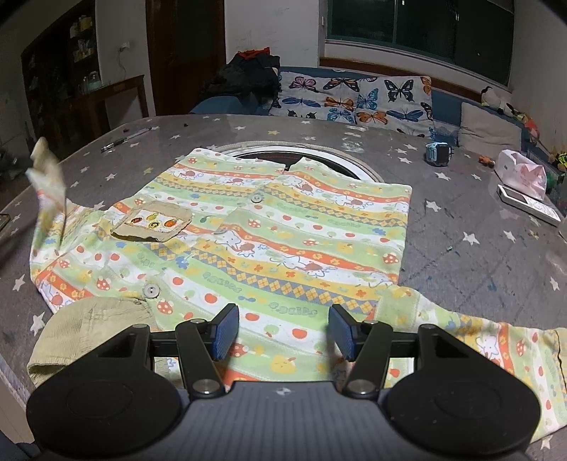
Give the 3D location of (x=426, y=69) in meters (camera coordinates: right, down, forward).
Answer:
(1.315, -1.619, 1.752)

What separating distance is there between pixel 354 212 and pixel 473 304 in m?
0.16

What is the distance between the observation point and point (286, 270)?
20.8 cm

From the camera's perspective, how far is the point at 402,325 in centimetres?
15.9

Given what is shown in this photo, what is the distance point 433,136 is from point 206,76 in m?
1.96

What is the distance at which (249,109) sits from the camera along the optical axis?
5.094ft

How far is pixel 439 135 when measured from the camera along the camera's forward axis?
1580mm

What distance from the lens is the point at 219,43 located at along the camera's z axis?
168.7 cm

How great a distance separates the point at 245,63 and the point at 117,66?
167.6cm

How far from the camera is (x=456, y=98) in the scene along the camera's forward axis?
1430mm

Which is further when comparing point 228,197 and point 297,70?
point 297,70

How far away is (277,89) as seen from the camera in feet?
5.42

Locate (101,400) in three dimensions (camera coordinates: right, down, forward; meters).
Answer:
(-0.041, 0.035, 0.041)

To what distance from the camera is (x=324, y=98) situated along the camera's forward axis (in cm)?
160.8

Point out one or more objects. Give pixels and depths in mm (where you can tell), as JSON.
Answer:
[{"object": "butterfly-print cushion", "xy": [351, 97], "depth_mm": 1574}, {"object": "pink-white bag", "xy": [521, 174]}, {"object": "grey star-print table", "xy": [478, 255], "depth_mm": 230}, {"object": "white remote", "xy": [528, 204]}, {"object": "pen", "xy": [126, 138], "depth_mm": 516}, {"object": "blue toy", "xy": [439, 152], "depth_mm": 385}]

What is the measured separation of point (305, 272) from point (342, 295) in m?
0.04

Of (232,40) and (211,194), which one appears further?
(232,40)

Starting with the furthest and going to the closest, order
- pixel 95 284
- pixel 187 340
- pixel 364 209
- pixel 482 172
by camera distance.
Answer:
1. pixel 482 172
2. pixel 364 209
3. pixel 95 284
4. pixel 187 340
